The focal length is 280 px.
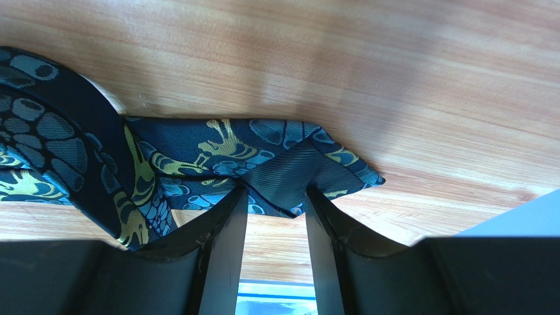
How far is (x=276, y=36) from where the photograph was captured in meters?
0.077

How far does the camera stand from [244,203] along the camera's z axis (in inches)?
5.11

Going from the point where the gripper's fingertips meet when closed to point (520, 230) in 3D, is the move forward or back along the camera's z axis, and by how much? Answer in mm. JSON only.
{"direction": "forward", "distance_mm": 36}

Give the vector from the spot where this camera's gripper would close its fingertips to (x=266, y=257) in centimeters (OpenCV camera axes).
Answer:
(-0.9, 7.4, 10.5)

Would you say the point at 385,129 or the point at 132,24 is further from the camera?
the point at 385,129

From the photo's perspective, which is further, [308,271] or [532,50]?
[308,271]

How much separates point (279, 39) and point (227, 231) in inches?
2.38

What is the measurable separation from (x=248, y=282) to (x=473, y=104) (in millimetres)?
323

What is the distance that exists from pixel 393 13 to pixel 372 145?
5.6 centimetres

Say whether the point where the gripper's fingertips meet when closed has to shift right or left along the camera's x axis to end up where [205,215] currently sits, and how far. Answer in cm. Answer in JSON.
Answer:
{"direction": "left", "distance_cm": 2.4}

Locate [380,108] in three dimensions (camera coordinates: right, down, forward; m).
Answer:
(0.037, -0.017, 0.099)

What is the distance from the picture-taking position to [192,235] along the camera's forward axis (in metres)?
0.080

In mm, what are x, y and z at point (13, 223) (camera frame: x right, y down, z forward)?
(-186, 47, 197)

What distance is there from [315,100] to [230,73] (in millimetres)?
30

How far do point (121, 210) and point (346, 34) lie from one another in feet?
0.318

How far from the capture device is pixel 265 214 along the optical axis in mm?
160

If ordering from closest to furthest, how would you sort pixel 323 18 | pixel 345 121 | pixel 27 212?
pixel 323 18
pixel 345 121
pixel 27 212

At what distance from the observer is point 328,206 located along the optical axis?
4.21 inches

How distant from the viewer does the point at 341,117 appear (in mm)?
103

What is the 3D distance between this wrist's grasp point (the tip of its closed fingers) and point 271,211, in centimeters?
1.5

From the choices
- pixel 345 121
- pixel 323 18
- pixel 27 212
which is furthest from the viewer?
pixel 27 212

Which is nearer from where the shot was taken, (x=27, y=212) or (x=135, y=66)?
(x=135, y=66)

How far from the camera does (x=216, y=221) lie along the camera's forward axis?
9.2cm

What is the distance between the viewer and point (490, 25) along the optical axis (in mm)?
73

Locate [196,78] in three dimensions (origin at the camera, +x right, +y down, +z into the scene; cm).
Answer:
(-2.5, -2.5, 8.9)

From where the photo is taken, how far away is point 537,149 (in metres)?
0.117

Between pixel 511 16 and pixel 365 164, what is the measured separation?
69 millimetres
